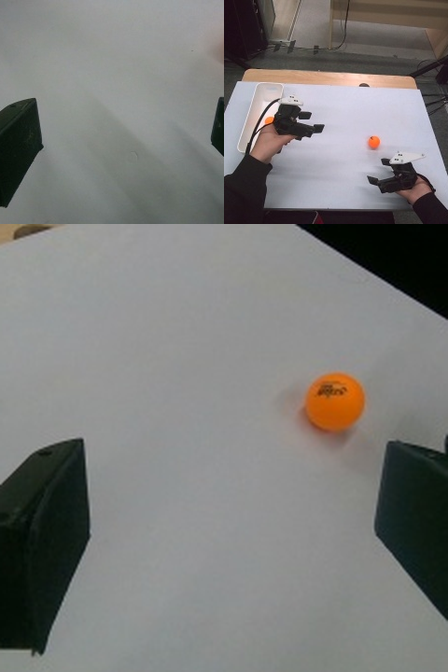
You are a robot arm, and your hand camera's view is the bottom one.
Prompt: Is the width of the ball seen at (335, 402) above 1 inch? Yes or no?
Response: yes

Prompt: Camera-to-ball seen at (335, 402) range? Give it in inches. Tell me briefly.
Response: Roughly 11 inches.

